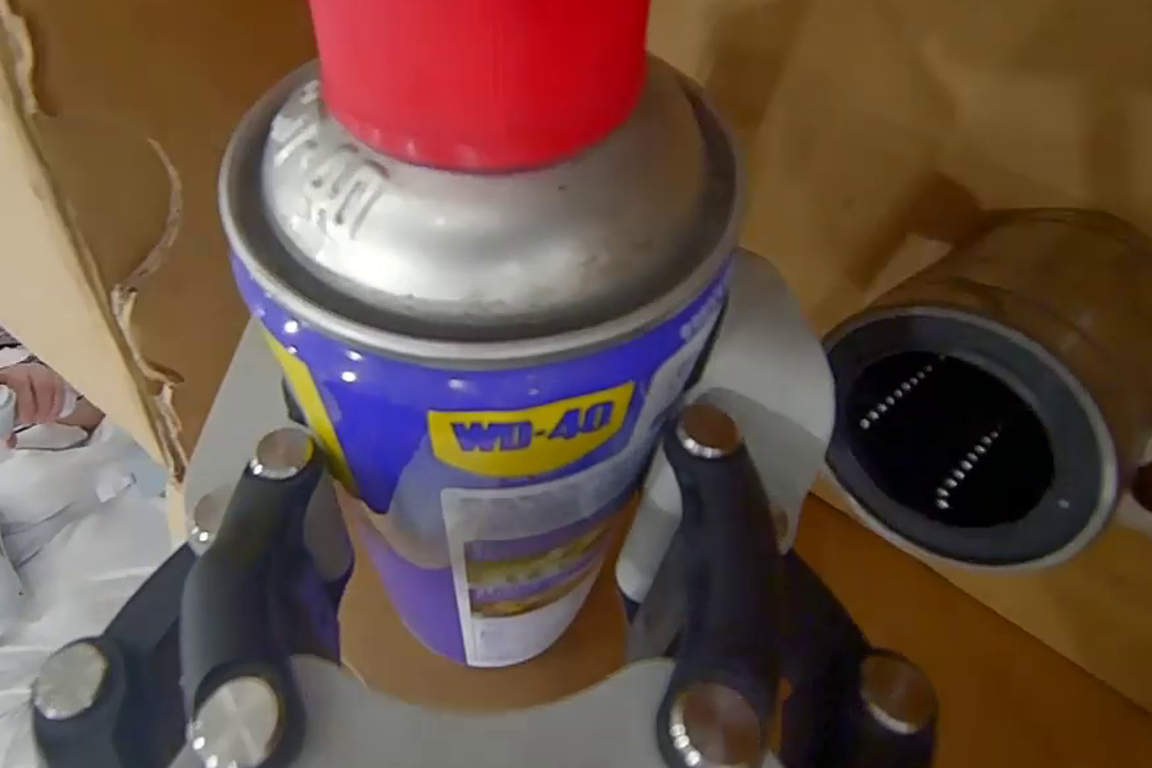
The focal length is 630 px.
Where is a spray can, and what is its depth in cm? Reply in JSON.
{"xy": [482, 215], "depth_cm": 6.3}
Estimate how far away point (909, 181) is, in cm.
14.9
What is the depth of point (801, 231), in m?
0.175
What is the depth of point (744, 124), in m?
0.171
